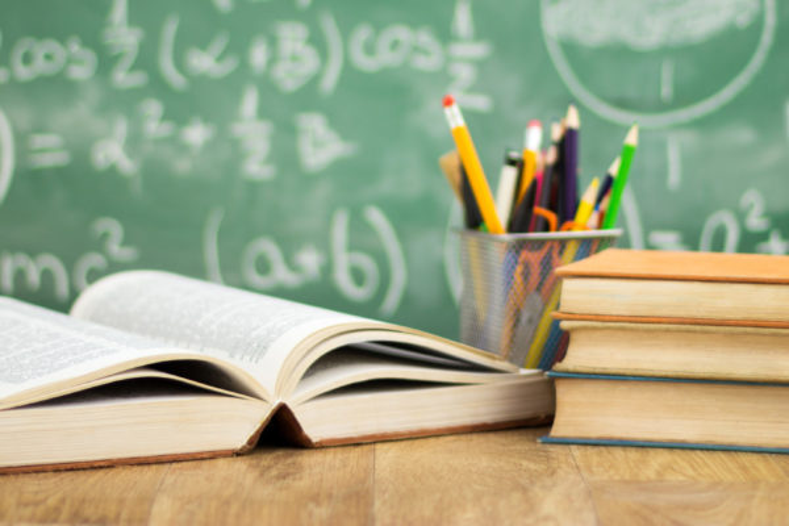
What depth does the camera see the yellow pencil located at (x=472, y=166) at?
83 cm
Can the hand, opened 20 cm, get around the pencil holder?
yes
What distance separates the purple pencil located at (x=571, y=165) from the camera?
86 cm
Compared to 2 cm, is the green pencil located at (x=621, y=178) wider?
no
